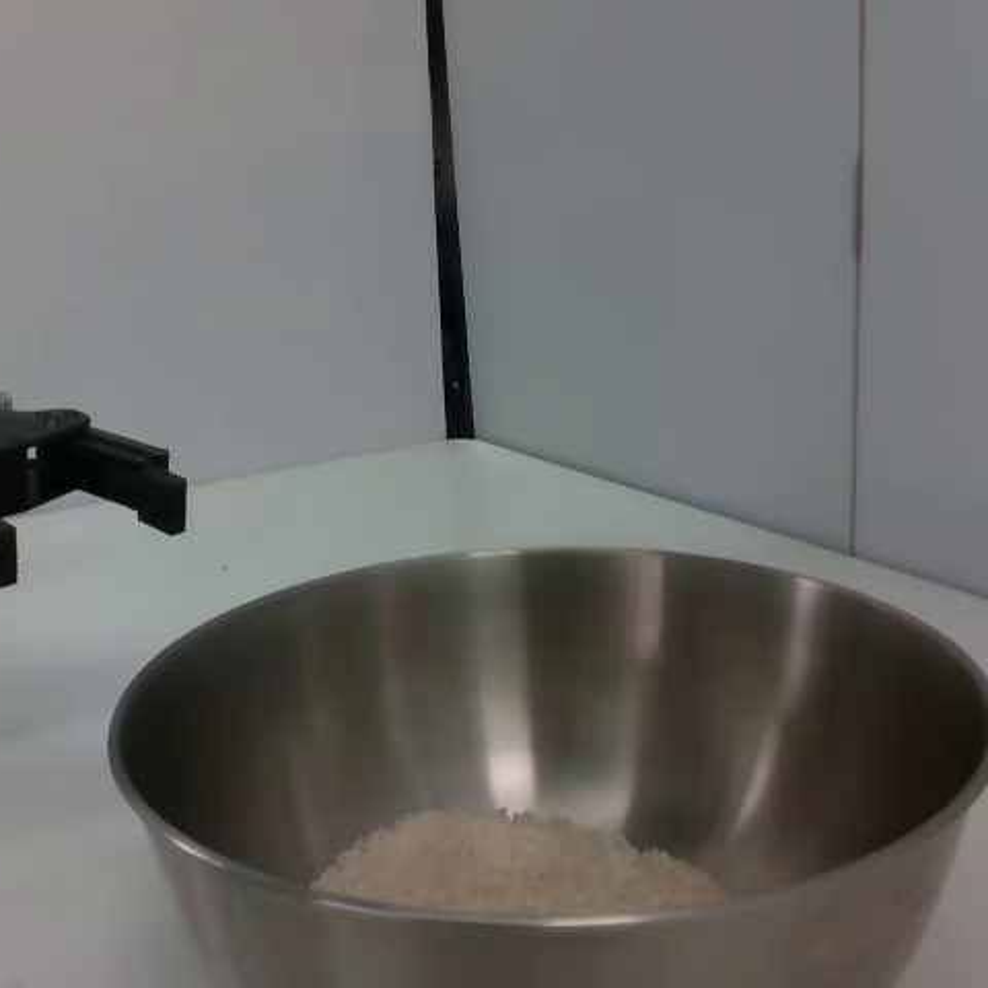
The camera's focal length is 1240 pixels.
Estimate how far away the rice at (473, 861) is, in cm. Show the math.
True size ≈ 11.0 cm
Opposite edges: (340, 855), (704, 873)
Size in the image = √((704 - 340)² + (873 - 855)²) = 364 px
Depth = focal length × true size / size in the image = 1240 × 11.0 / 364 = 37.5 cm
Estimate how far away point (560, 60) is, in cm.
80.9
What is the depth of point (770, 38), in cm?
64.6
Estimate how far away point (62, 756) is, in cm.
51.1
